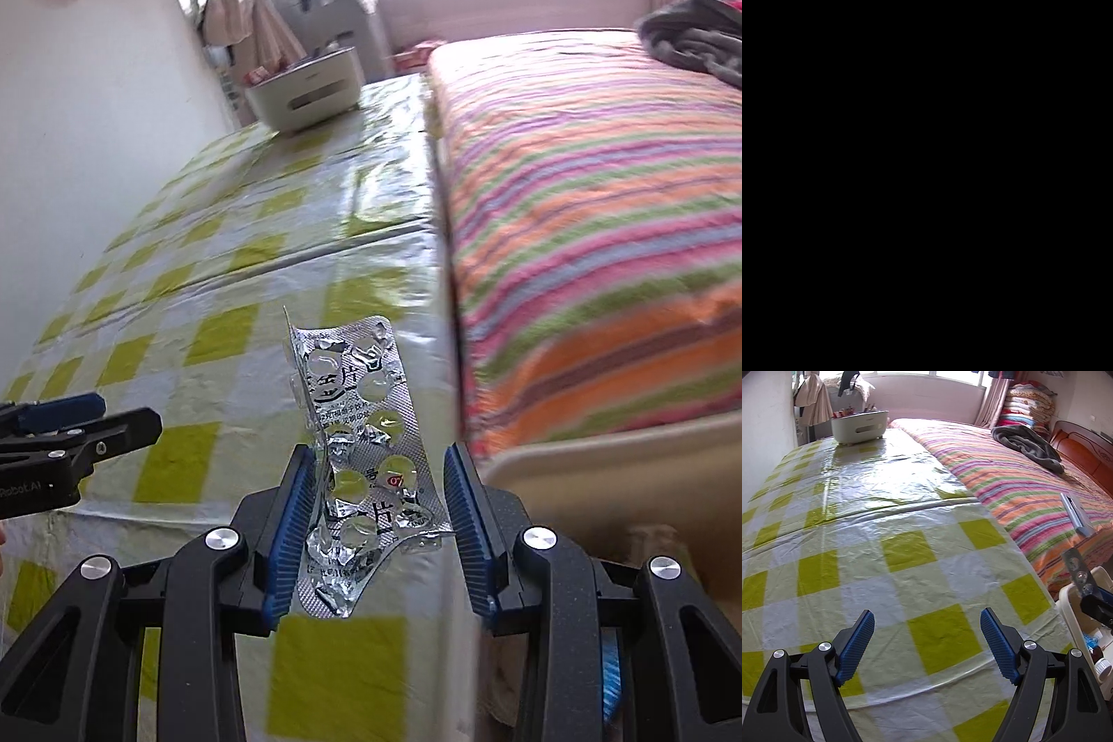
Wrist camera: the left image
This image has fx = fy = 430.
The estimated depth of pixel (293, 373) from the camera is 254 mm.
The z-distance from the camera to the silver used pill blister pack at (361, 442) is 122 mm.
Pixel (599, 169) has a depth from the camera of 291 mm.
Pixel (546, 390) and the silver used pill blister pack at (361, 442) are 133 mm apart.
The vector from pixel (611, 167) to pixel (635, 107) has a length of 204 mm.
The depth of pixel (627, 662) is 54 mm.
